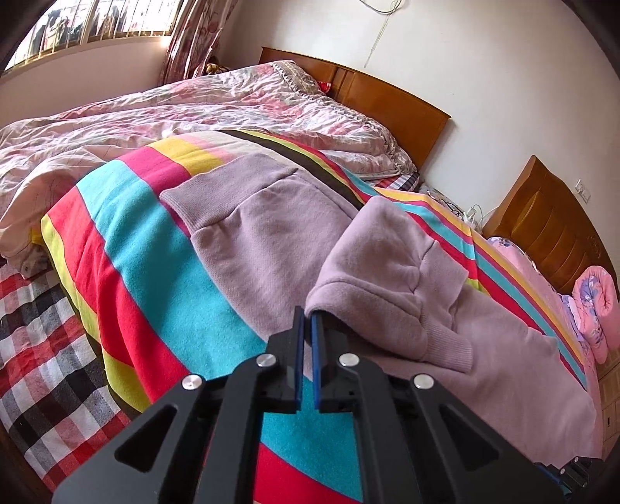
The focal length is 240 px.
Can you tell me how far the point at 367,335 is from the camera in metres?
0.120

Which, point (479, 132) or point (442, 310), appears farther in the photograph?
point (479, 132)

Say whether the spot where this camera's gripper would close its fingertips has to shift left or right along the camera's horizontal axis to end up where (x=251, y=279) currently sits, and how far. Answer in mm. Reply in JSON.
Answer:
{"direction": "left", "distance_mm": 40}

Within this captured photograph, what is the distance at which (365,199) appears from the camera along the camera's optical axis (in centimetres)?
36.4

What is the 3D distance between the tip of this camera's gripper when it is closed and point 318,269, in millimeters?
51

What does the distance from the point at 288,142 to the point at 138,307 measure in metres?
0.332

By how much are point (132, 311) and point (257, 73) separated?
155.7 centimetres

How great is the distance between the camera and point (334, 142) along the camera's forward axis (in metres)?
0.880

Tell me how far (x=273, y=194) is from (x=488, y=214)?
5.354 feet

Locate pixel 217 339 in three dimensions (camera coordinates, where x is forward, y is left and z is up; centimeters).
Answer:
(13.4, 5.7, -5.3)

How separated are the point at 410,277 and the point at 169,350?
0.192 metres

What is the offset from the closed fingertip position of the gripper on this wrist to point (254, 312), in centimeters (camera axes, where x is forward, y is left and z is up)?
(1.7, 3.5, -0.2)

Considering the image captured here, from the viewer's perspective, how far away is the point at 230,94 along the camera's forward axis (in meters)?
1.034

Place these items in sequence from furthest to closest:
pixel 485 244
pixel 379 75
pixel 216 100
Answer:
pixel 379 75 → pixel 216 100 → pixel 485 244

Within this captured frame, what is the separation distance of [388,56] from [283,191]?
61.96 inches

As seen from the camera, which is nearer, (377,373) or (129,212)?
(377,373)

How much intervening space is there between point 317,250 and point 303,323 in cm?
8.5

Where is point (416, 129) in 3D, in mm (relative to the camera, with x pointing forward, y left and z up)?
(1230, -655, 765)

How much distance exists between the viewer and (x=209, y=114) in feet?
2.586

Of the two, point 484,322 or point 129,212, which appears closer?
point 129,212

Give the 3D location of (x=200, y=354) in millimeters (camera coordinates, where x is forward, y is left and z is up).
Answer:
(129, 67, -62)

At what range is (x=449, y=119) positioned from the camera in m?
1.124

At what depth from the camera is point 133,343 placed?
4.65 inches

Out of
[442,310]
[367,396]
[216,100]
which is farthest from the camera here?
[216,100]

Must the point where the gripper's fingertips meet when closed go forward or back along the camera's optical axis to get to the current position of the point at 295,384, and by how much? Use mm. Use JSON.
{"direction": "back", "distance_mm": 62}

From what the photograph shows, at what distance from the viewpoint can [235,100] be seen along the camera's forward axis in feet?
3.446

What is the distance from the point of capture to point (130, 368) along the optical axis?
0.121 meters
